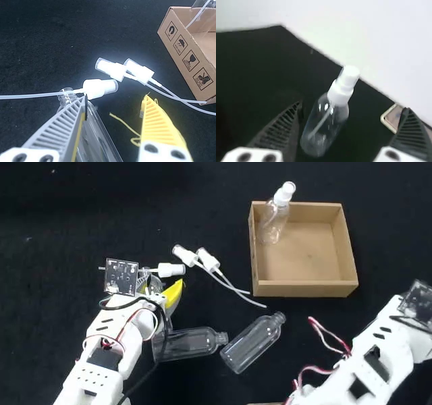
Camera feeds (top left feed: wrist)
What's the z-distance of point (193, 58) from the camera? 21.2 cm
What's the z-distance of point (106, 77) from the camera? 21.2 cm
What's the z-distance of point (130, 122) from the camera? 18.7 cm
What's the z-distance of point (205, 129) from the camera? 19.2 cm
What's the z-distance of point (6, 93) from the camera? 18.3 cm
